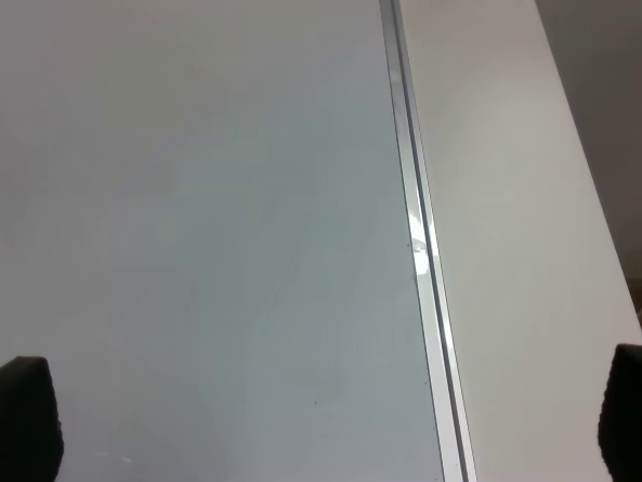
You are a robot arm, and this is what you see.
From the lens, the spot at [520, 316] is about sixteen inches away.
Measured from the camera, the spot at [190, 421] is fourteen inches away.
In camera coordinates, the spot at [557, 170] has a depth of nineteen inches.
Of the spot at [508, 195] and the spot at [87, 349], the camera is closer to the spot at [87, 349].
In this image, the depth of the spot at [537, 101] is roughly twenty-one inches.
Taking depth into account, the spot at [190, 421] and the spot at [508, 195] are ten inches apart.
